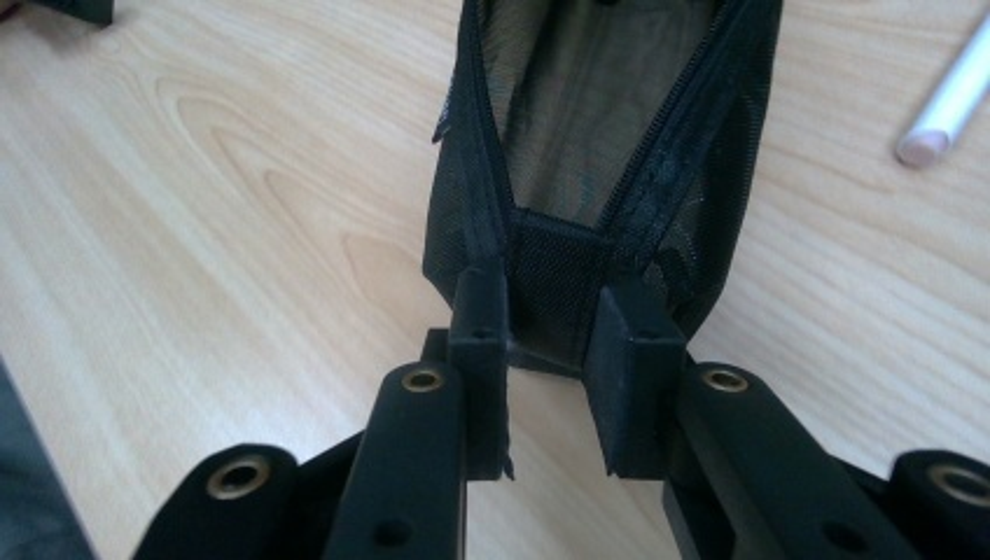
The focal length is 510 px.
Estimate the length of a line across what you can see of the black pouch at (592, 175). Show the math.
Actual size ≈ 6.5 cm
Endpoints: (442, 153), (745, 198)
Size in pixels = sqrt((745 - 442)^2 + (198 - 153)^2) = 306 px
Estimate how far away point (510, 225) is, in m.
0.095
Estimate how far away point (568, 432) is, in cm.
15.2
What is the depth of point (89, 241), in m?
0.226
